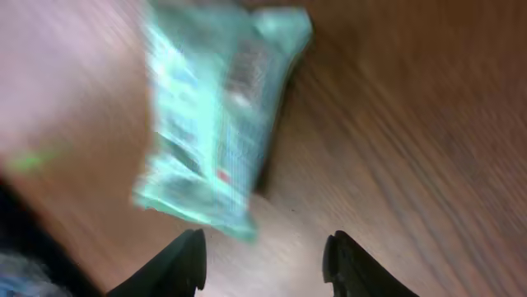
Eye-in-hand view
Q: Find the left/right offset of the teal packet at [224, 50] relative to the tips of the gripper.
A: Left 18 millimetres.
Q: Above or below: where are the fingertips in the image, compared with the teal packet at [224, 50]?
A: Below.
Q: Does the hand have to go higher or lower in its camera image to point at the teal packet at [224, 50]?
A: Up.
